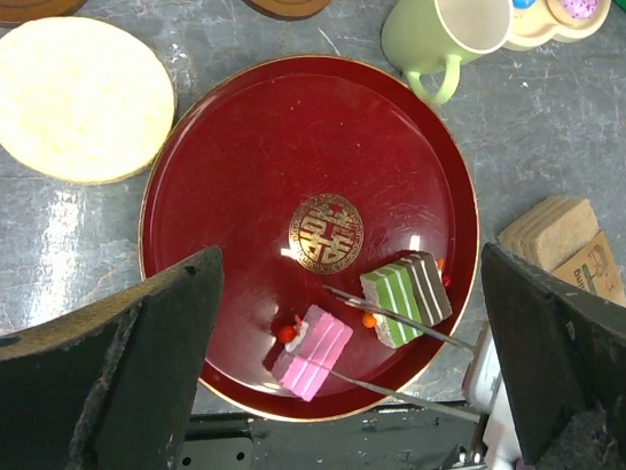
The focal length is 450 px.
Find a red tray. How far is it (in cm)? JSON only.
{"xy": [297, 134], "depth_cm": 38.7}
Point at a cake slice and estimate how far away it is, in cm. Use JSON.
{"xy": [305, 361], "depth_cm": 35.3}
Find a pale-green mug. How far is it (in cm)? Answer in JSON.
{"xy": [447, 39], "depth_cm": 34.6}
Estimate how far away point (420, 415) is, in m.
0.433
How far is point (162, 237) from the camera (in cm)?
33.2
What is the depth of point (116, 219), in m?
0.325
